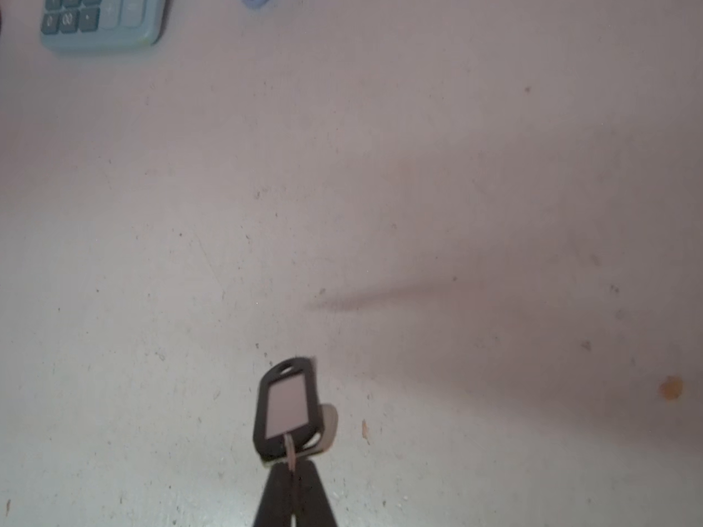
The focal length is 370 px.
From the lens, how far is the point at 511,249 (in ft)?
0.56

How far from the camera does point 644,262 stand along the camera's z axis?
0.16m

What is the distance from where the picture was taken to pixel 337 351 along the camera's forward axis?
17.9 cm

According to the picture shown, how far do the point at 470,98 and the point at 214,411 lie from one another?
193 mm

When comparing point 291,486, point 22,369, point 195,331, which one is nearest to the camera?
point 291,486

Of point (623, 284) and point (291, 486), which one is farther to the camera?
point (623, 284)

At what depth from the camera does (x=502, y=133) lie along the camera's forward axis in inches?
7.09

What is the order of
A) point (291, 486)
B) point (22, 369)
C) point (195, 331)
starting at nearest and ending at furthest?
point (291, 486) → point (195, 331) → point (22, 369)

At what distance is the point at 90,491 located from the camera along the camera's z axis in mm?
198

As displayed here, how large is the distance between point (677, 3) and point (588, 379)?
144 millimetres

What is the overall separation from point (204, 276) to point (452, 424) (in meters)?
0.14

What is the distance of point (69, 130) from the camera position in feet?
0.82

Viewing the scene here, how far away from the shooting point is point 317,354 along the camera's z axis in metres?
0.18

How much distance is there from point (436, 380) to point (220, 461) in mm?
116

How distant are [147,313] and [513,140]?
21.0 centimetres

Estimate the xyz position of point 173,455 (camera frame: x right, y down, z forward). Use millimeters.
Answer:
(-98, 99, 190)

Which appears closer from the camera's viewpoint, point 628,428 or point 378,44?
point 628,428

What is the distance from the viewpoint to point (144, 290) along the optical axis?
211 millimetres

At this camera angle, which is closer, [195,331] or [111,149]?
[195,331]

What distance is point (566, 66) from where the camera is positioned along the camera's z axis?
0.18 m

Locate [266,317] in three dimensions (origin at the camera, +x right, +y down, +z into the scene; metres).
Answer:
(-0.046, 0.027, 0.191)

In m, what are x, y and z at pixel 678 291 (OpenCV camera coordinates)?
(0.116, 0.010, 0.157)

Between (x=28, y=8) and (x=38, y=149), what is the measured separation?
0.14 meters
